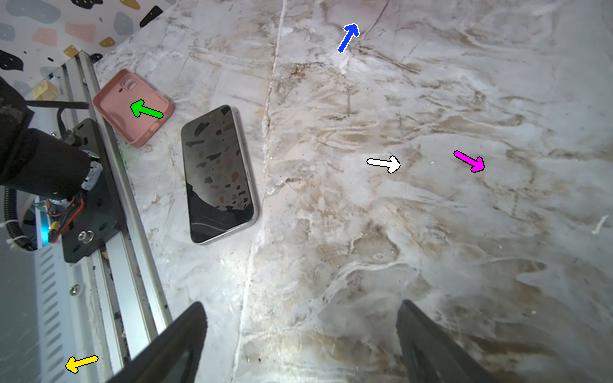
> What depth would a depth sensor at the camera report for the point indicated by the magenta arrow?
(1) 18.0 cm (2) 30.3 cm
1
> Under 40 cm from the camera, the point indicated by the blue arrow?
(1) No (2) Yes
2
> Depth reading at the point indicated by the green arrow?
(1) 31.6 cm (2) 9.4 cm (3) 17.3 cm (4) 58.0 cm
1
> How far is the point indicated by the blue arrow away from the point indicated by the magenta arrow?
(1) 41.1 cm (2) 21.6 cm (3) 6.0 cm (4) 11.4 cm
2
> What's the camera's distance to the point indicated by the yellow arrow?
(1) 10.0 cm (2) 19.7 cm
2
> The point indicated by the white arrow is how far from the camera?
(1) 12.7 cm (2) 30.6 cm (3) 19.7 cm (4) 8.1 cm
3
